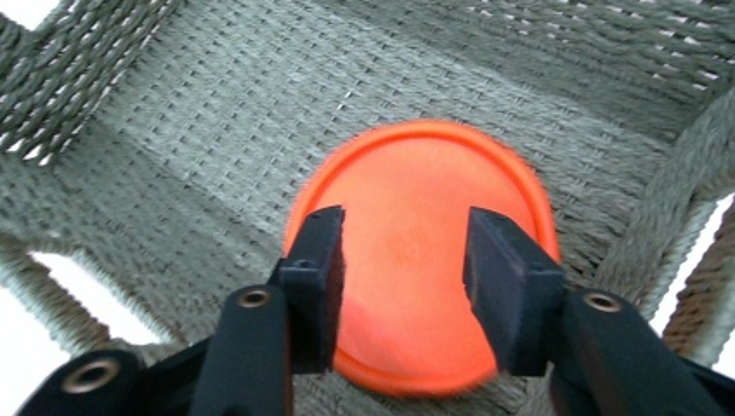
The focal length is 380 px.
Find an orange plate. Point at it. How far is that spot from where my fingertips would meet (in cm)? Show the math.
Where the fingertips would meet: pixel (396, 229), depth: about 11.2 cm
Orange plate: pixel (422, 169), depth: about 21.7 cm
Ahead = object depth - fingertip depth = 21.7 - 11.2 = 10.5 cm
Right of the fingertips: about 2.3 cm
Down from the fingertips: about -2.9 cm
Straight-line distance = sqrt(ahead^2 + right^2 + down^2) = sqrt(10.5^2 + 2.3^2 + (-2.9)^2) = 11.1 cm
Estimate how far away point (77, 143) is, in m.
0.303
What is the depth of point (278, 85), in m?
0.278
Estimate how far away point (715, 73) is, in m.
0.186
